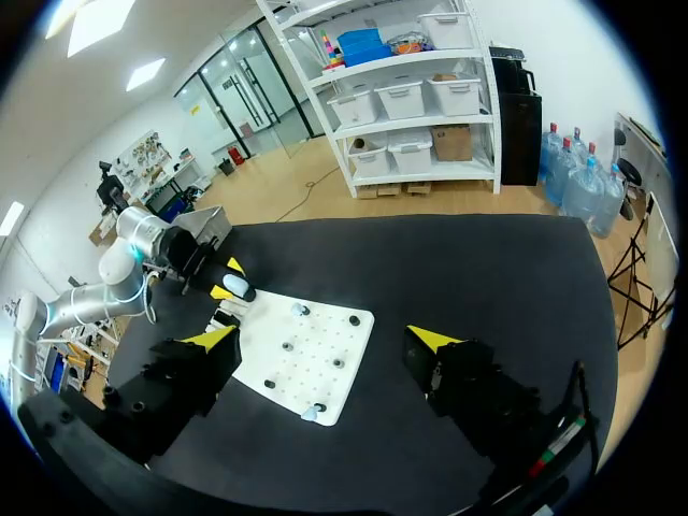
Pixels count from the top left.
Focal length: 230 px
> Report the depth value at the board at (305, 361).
27.3 centimetres
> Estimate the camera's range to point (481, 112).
93.0 centimetres
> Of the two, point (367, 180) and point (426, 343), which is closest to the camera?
point (426, 343)
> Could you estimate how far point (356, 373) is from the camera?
24.5 centimetres
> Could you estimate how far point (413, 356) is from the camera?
9.0 centimetres
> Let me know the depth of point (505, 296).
22.6 centimetres
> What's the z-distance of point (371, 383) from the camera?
23.0 centimetres
